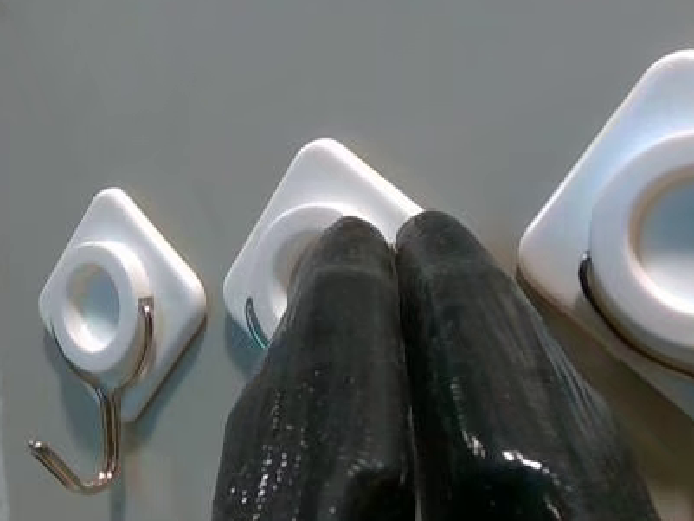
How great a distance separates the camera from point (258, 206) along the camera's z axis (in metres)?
0.15

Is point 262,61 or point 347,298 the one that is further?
point 262,61

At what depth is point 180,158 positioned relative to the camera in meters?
0.17

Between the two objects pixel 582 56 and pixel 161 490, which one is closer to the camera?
pixel 582 56

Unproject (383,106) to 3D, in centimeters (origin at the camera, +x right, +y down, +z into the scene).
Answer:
(0.7, -3.0, 13.6)

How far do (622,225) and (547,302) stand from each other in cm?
2.0

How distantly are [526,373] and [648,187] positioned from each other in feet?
0.16

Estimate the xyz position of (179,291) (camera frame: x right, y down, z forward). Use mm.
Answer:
(-38, 7, 162)

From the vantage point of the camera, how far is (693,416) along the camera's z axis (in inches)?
4.18

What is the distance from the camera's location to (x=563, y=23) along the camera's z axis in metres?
0.12

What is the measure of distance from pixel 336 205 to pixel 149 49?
0.236 feet

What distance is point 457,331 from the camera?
0.07 m

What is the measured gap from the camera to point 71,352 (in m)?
0.18

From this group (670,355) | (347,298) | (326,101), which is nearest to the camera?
(347,298)

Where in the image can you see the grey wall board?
[308, 2]

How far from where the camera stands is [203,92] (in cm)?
16.1

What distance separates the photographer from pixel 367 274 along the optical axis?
82mm

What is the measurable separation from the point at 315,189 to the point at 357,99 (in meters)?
0.02
